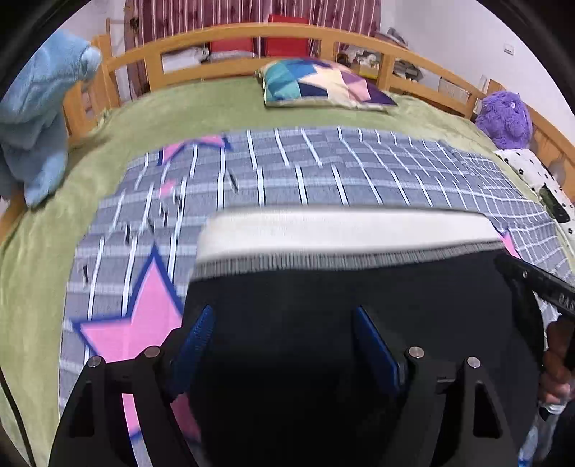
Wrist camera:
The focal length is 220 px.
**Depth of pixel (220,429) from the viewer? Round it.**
Around 9 centimeters.

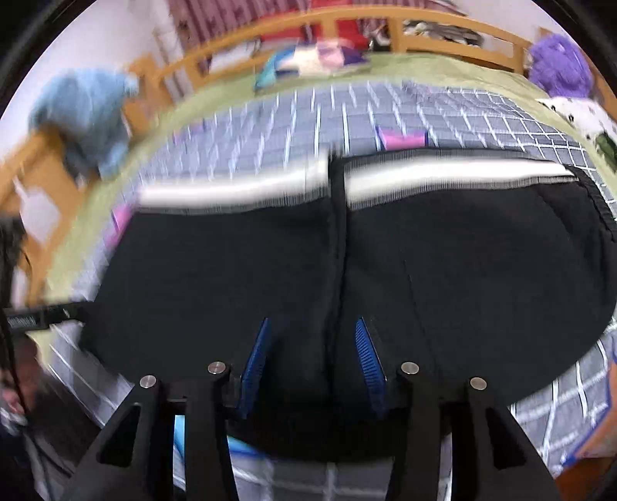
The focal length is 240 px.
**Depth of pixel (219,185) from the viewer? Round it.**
Around 25 centimeters.

